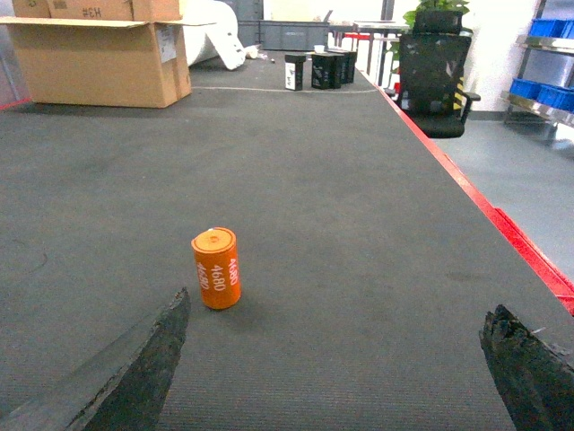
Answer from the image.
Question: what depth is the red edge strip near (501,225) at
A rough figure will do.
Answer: 0.58 m

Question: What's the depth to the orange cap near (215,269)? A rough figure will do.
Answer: 0.37 m

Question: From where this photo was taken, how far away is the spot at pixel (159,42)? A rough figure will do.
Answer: 1.09 m

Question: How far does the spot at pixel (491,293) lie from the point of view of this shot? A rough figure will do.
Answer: 0.44 m

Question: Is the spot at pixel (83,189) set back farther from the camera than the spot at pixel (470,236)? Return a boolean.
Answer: true

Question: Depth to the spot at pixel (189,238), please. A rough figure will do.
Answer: 0.52 m

